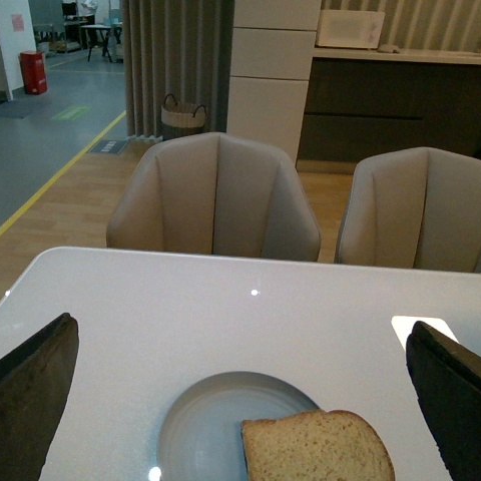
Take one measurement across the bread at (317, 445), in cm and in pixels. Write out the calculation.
Actual size: about 14.1 cm
Edges: (244, 445), (383, 445)
Apparent size = 383 - 244 = 139 px
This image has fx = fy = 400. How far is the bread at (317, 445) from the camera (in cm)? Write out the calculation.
Distance from the camera = focal length * actual size / apparent size = 400 * 14.1 / 139 = 40.6 cm
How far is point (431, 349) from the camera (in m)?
0.089
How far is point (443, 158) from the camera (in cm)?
89.4
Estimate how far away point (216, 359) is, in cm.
57.1
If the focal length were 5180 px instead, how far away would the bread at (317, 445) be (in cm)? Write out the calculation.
Distance from the camera = focal length * actual size / apparent size = 5180 * 14.1 / 139 = 525.5 cm
